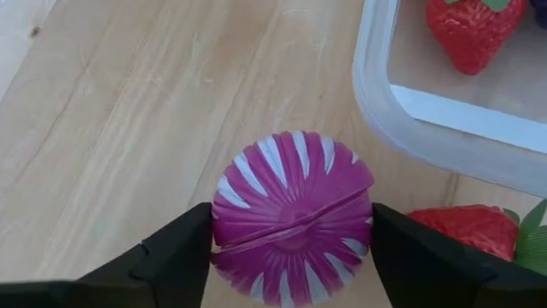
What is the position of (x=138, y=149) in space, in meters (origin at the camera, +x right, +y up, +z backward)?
(-0.056, 0.002, -0.131)

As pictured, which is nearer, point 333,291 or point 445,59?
point 333,291

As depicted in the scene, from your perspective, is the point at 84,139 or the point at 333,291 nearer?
the point at 333,291

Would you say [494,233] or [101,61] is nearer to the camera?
[494,233]

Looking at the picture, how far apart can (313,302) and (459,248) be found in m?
0.043

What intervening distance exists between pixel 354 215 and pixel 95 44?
13.1cm

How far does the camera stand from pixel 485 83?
0.137 metres

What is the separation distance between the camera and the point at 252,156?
98 millimetres

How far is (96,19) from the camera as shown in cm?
14.2

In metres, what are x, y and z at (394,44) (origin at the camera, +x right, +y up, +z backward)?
(0.052, 0.047, -0.140)

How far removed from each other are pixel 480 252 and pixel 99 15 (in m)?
0.167

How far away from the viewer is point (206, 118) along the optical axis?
0.439ft

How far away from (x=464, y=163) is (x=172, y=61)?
5.11 inches

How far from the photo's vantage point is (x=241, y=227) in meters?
0.090

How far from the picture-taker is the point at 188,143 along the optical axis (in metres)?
0.132

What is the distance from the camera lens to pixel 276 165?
9.5 cm

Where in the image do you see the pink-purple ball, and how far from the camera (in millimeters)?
[291,218], 90 millimeters

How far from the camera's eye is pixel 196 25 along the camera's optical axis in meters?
0.142
